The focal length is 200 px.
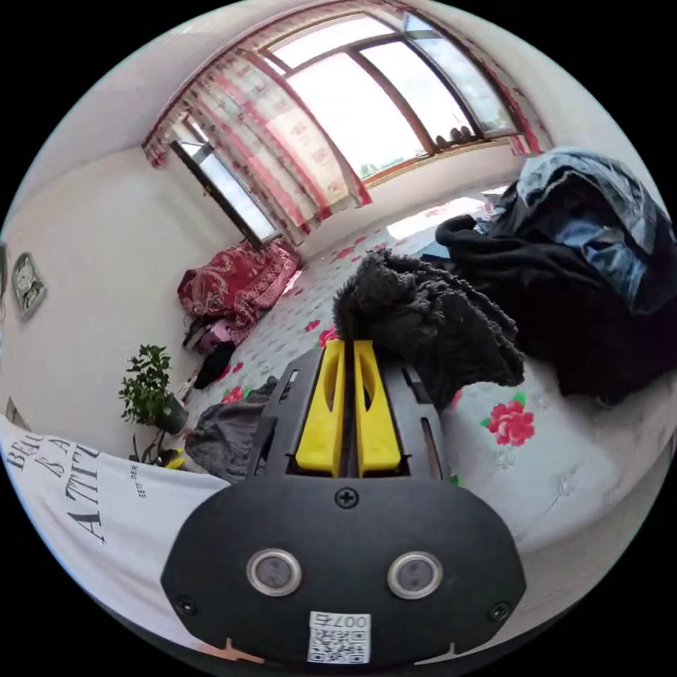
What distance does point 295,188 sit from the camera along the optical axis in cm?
160.3

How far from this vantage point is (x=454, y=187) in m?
1.41

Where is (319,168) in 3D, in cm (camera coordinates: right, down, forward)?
(-16.8, -166.8, 146.1)

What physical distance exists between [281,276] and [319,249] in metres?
0.54

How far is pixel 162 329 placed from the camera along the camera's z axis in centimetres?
133.7

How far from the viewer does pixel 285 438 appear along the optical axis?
6.6 centimetres

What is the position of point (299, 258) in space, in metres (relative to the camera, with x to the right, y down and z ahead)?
(-0.429, -0.980, 2.142)

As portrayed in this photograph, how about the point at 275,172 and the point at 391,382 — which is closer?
the point at 391,382

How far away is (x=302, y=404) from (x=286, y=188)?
224.0cm

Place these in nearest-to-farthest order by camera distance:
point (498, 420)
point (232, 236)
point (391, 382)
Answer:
point (391, 382)
point (498, 420)
point (232, 236)

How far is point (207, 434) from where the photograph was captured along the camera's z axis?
0.63 metres

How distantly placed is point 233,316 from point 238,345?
24.4 centimetres

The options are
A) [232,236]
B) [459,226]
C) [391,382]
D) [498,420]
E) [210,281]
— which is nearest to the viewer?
[391,382]

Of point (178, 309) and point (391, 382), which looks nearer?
point (391, 382)

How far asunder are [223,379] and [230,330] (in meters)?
0.48

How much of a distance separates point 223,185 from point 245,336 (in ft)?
5.50

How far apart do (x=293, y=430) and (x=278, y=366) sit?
82.0 cm

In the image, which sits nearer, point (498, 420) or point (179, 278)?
point (498, 420)

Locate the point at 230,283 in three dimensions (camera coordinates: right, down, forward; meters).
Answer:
(-0.865, -0.492, 1.456)

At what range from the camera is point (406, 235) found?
124.3cm

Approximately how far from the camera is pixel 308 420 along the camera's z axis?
7.2 cm

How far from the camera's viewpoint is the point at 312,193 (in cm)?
163.4

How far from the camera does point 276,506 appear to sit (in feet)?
0.14
